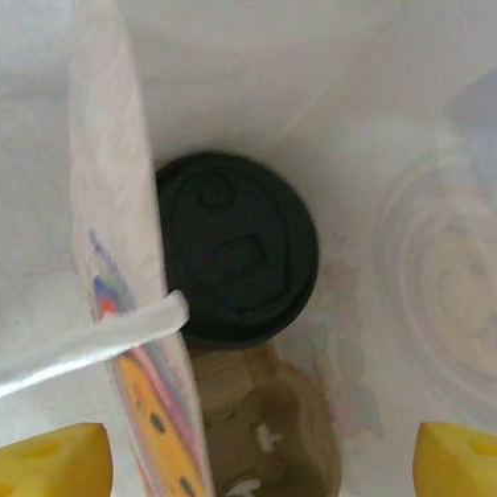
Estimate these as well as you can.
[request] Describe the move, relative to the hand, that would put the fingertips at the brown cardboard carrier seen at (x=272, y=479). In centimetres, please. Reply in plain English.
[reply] Travel 0.9 cm right, 19.6 cm down and 16.2 cm forward.
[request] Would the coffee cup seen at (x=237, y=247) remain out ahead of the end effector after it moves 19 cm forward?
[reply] No.
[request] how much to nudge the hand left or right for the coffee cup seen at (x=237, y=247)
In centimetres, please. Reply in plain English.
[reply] Best guess: 0.9 cm left.
